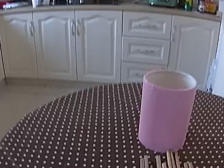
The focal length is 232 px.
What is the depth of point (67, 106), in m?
0.463
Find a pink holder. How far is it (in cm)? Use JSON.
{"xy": [166, 117], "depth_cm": 31.3}
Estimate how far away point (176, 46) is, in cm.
175.9
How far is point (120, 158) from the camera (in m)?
0.333
